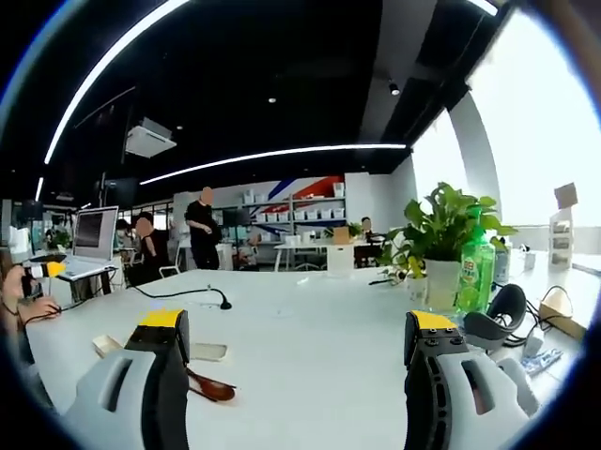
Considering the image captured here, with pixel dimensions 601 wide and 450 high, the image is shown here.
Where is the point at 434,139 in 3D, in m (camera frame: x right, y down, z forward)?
(2.265, -1.414, 2.497)

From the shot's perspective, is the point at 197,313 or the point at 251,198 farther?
the point at 251,198

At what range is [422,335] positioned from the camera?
70mm

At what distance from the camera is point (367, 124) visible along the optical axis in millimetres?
2991

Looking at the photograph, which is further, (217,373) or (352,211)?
(352,211)

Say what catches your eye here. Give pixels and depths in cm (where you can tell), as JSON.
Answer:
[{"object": "dark brown wooden spoon", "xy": [211, 386]}, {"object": "potted plant", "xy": [441, 239], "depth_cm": 45.5}, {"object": "white table", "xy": [310, 337], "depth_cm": 37.9}, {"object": "green bottle", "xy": [476, 272]}]

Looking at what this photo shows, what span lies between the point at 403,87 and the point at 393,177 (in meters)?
3.065

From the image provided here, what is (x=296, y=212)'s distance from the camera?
16.853ft

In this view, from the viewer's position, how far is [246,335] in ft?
1.276

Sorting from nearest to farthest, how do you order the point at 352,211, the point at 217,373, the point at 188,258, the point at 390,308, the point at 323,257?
1. the point at 217,373
2. the point at 390,308
3. the point at 188,258
4. the point at 323,257
5. the point at 352,211

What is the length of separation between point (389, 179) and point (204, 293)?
5.303 meters

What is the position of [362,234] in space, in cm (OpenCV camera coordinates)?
(101.0, 16.4, 296.4)

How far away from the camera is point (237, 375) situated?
24.4cm

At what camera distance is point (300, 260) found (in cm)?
450.0

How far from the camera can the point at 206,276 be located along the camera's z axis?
98.5 cm

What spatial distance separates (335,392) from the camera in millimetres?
204

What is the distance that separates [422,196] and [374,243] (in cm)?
161.5

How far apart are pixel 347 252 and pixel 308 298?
2206 mm
